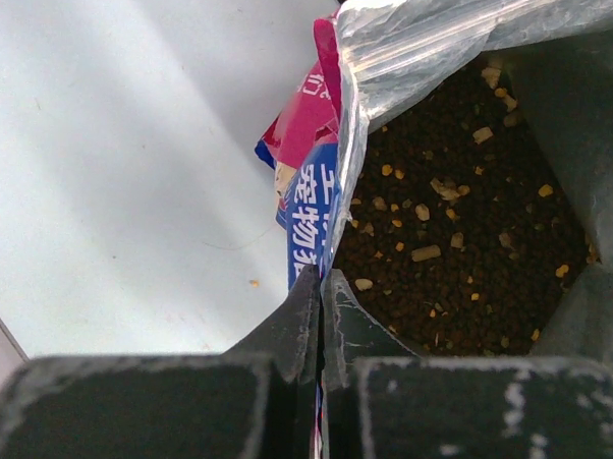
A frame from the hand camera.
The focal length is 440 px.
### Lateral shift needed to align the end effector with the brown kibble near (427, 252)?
0.080 m right

